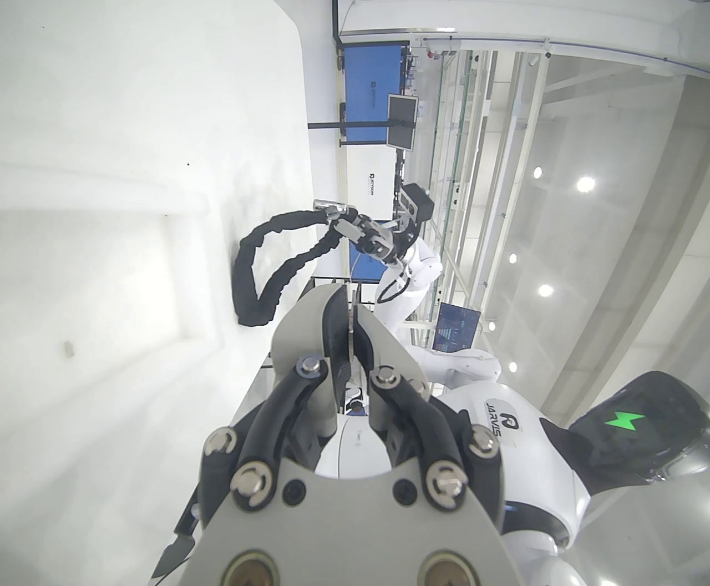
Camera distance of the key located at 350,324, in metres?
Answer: Close to 0.129 m.
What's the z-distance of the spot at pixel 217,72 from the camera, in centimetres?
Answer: Maybe 31.8 cm.
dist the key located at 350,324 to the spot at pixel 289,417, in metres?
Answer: ~0.059 m
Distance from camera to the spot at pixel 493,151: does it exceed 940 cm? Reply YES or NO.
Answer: NO
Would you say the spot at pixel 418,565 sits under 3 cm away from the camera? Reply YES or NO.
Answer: NO
